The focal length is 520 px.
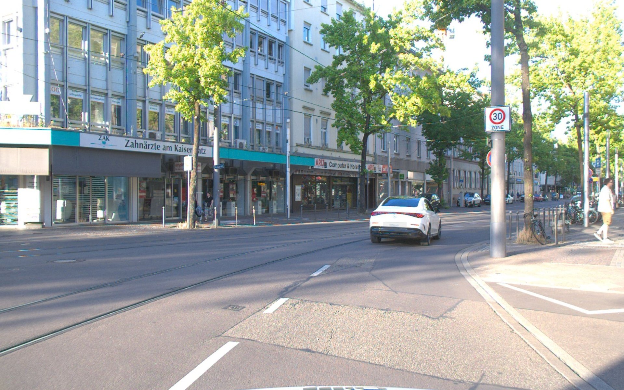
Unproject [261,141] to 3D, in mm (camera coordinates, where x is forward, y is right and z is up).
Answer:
(37226, -3936, 3415)

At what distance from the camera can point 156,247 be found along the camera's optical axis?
15420 millimetres

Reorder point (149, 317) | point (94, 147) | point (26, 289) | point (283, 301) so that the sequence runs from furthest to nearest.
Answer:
point (94, 147)
point (26, 289)
point (283, 301)
point (149, 317)

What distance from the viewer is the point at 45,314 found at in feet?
21.7

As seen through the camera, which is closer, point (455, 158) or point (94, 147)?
point (94, 147)

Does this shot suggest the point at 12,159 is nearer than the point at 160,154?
Yes

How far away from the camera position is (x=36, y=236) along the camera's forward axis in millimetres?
20267

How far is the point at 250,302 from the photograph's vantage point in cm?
742

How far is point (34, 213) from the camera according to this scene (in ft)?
73.6

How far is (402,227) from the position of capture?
49.9ft

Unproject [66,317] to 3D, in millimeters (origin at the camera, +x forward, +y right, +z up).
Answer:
(6441, -3079, -1468)

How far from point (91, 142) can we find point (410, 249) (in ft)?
49.0

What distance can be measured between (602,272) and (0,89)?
1014 inches

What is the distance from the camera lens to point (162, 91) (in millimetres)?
29337

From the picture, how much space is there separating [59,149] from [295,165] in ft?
63.7

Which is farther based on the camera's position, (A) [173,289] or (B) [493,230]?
(B) [493,230]

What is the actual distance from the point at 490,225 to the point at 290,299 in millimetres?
20101

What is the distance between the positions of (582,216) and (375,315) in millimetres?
23032

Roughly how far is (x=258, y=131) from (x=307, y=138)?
232 inches

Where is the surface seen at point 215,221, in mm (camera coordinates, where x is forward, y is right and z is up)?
(26481, -5120, -1403)

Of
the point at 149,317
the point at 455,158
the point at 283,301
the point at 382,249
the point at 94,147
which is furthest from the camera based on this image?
the point at 455,158

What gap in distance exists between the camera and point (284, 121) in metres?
39.2

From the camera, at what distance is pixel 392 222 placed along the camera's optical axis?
15264 millimetres
